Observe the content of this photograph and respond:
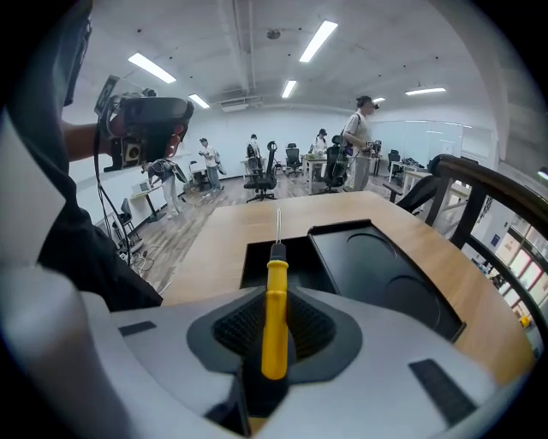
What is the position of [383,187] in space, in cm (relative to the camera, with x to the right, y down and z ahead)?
(323.9, -106.3, 312.9)

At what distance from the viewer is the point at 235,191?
140.20 inches

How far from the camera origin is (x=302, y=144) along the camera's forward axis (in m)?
4.62

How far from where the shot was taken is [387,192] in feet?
9.17

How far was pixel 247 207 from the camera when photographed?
0.55 m

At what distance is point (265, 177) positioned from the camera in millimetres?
2315

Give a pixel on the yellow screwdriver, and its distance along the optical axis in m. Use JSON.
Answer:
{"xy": [274, 301], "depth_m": 0.101}

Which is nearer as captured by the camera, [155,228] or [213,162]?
[155,228]

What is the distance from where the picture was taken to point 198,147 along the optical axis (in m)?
4.25

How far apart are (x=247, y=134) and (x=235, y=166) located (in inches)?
52.75

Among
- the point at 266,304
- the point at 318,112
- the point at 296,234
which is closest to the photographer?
the point at 266,304

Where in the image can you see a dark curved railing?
(488, 181)

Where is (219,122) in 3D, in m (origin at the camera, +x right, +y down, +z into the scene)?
(-2.082, -3.803, 3.939)

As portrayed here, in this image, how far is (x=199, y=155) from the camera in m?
4.39

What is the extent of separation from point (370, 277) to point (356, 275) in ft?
0.06

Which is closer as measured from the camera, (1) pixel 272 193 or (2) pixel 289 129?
(1) pixel 272 193

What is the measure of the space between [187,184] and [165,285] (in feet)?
14.27

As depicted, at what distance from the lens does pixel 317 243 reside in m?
0.21

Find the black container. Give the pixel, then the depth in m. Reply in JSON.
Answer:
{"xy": [390, 279], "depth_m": 0.130}

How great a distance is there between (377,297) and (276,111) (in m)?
5.76
